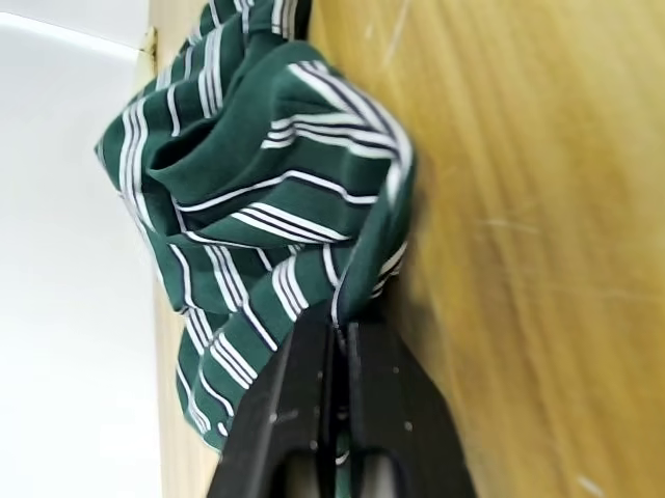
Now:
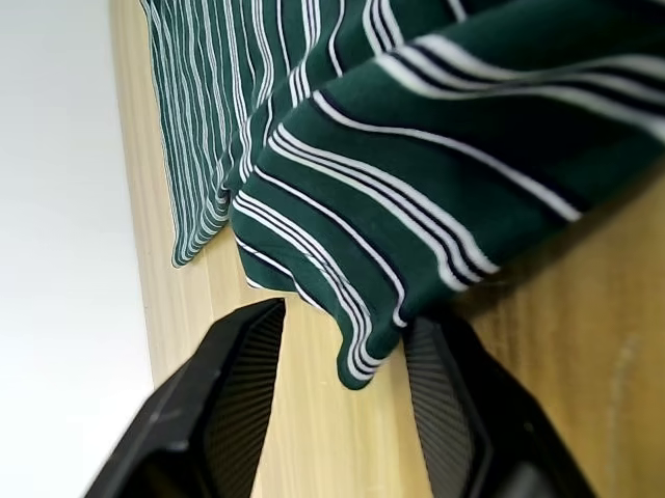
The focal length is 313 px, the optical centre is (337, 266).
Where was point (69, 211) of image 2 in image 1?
[120, 336]
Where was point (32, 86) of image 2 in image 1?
[100, 226]
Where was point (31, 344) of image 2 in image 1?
[69, 482]
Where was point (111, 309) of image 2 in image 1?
[149, 437]
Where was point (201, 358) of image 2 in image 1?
on the gripper
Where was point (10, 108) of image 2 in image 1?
[78, 246]
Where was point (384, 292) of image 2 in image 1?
moved
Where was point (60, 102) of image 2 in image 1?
[123, 237]
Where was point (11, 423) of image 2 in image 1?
out of view
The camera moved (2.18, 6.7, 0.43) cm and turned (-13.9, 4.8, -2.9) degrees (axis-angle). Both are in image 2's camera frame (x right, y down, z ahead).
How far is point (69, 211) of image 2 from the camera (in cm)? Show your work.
In image 1: (120, 336)
Lens distortion: small
Corrected for the turn = (120, 336) rotated by (13.9, -4.8, 2.9) degrees = (82, 249)
Shift in y = 249 − 211 = 38 px
Pixels from centre = 249 − 266 = -17 px
Depth = (focal length × move down − pixels from centre × move ahead) / shift = (313 × 6.7 − (-17) × 0.43) / 38 = (2097.1 − (-7.31)) / 38 = 2104.41 / 38 = 55.4 cm
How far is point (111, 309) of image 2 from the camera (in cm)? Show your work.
In image 1: (149, 437)
Lens distortion: small
Corrected for the turn = (149, 437) rotated by (13.9, -4.8, 2.9) degrees = (125, 345)
Shift in y = 345 − 309 = 36 px
Pixels from centre = 345 − 266 = 79 px
Depth = (focal length × move down − pixels from centre × move ahead) / shift = (313 × 6.7 − 79 × 0.43) / 36 = (2097.1 − 33.97) / 36 = 2063.13 / 36 = 57.3 cm
